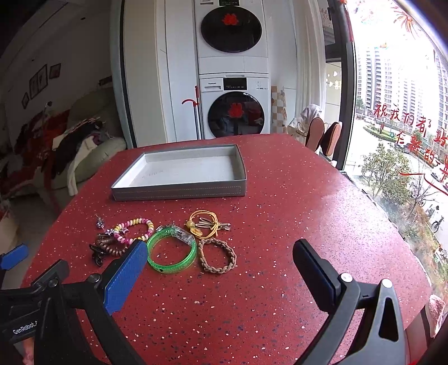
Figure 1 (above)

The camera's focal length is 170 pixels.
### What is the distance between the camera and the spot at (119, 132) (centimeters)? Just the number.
125.1

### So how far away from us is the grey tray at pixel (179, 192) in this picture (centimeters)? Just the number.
32.6

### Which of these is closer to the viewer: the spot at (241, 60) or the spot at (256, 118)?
spot at (241, 60)

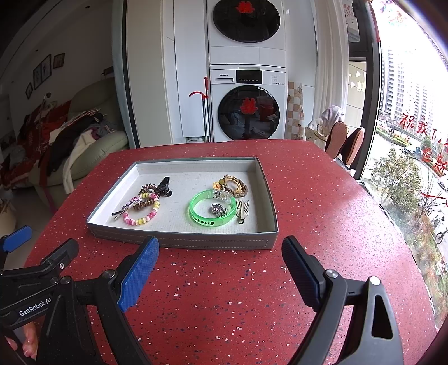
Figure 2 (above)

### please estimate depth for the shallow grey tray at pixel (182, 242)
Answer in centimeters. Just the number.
21.3

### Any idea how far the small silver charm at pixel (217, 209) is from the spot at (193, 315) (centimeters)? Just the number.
16.5

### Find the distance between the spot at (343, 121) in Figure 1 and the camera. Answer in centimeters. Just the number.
94.0

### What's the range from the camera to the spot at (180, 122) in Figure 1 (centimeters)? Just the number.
144.5

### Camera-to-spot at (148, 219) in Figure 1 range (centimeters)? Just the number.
29.2

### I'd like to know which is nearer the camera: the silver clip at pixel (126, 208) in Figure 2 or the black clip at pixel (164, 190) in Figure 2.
silver clip

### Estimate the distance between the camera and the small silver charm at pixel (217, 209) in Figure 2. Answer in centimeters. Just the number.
27.5

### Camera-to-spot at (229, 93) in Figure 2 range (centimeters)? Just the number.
115.2

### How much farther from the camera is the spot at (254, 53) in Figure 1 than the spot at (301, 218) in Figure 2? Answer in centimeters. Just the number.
79.7

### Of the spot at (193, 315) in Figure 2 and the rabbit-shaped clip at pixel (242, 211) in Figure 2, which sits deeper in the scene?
rabbit-shaped clip at pixel (242, 211) in Figure 2

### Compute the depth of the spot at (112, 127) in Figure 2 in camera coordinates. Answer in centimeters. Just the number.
111.5

